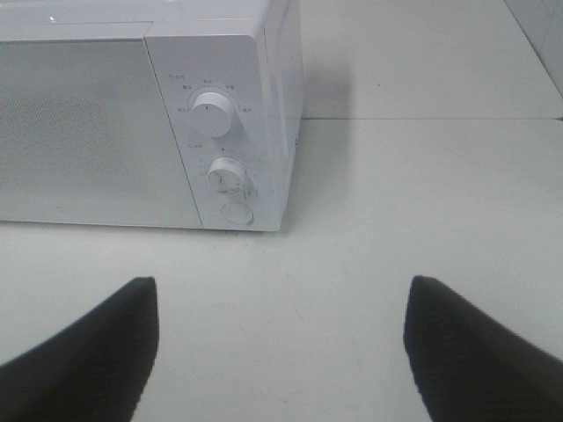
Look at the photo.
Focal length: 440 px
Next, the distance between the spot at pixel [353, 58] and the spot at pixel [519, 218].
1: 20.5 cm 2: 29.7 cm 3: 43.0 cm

3: 43.0 cm

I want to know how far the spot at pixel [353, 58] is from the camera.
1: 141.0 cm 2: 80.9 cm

2: 80.9 cm

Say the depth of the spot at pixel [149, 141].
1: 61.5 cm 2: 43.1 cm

2: 43.1 cm

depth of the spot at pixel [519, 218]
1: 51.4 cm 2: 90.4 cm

1: 51.4 cm

